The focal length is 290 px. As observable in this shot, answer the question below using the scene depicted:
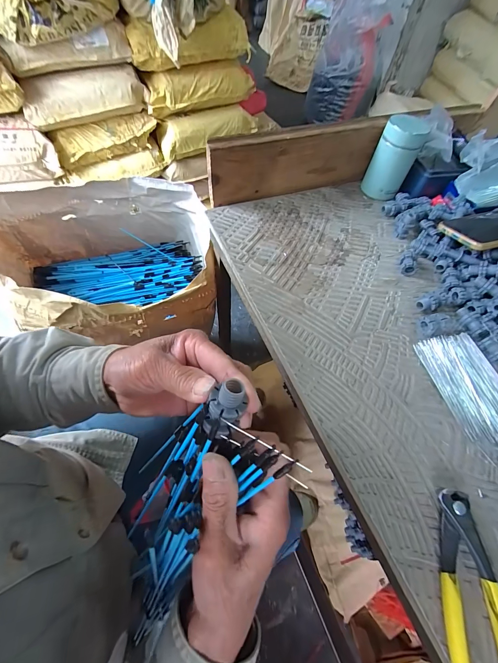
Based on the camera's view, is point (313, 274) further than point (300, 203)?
No

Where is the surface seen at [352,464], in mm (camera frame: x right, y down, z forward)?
(100, 128, 286)

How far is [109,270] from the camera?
24.49 inches

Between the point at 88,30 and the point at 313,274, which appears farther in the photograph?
the point at 88,30

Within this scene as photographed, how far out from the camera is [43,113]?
3.115 feet

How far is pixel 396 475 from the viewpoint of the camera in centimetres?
28.3

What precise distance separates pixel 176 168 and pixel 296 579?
154.2cm

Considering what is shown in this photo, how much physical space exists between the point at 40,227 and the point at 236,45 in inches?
39.14

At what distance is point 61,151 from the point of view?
1.049m

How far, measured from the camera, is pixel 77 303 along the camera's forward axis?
0.428m

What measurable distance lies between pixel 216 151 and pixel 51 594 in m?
0.474

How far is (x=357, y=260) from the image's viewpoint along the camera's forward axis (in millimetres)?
431

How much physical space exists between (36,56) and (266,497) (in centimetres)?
131.6

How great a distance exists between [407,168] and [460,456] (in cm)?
43.4

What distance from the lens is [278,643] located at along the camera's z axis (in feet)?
2.434

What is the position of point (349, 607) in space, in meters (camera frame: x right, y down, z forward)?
(0.231, 0.633, 0.687)

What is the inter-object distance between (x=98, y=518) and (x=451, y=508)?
1.167ft

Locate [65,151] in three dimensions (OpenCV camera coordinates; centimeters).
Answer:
(-67.2, -66.3, 106.2)

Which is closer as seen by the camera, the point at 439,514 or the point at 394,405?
the point at 439,514

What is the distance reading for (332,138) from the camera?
1.471 feet

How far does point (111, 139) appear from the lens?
1.102m

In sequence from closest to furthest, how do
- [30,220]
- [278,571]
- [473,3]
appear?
[30,220] → [278,571] → [473,3]

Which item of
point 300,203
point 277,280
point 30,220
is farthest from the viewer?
point 30,220
